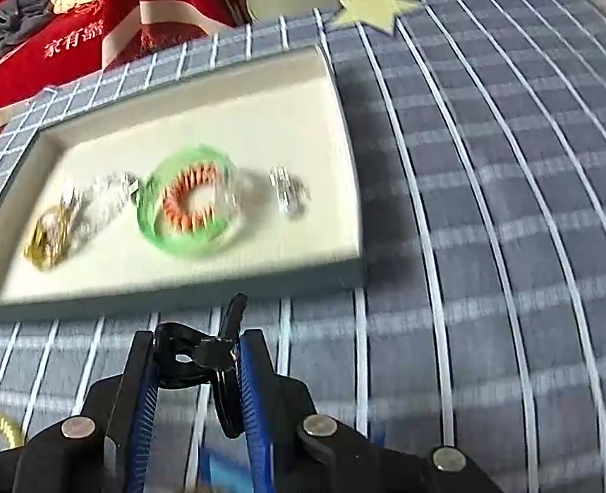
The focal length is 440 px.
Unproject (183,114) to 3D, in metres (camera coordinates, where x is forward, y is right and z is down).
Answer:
(0.364, -0.104, -0.119)

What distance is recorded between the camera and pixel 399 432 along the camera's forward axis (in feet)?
0.584

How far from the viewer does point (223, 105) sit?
1.170 feet

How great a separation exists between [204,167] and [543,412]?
9.99 inches

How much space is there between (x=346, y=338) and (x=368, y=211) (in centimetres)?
8.0

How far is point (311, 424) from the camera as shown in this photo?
0.078 meters

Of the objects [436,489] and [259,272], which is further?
[259,272]

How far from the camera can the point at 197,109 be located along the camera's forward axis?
0.363m

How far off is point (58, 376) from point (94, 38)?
986mm

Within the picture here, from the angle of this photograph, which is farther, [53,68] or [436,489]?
[53,68]

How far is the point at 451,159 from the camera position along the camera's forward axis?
26.6 cm

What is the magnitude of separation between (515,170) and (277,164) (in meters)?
0.161

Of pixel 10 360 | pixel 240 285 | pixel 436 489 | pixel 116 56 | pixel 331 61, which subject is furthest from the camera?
pixel 116 56

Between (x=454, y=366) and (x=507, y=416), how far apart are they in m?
0.036

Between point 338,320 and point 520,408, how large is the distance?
103 millimetres

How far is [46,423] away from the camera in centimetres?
20.8

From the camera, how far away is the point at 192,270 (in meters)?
0.256

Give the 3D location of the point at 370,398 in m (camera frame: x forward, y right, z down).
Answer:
(0.191, 0.033, 0.069)

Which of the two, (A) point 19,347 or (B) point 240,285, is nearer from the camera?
(B) point 240,285

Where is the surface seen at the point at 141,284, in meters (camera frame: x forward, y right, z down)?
(0.215, -0.083, 0.021)

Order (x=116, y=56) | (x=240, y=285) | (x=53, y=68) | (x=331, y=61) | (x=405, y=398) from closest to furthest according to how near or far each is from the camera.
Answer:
1. (x=405, y=398)
2. (x=240, y=285)
3. (x=331, y=61)
4. (x=116, y=56)
5. (x=53, y=68)

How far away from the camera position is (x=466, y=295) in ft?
0.689

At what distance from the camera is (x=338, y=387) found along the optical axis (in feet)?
0.647
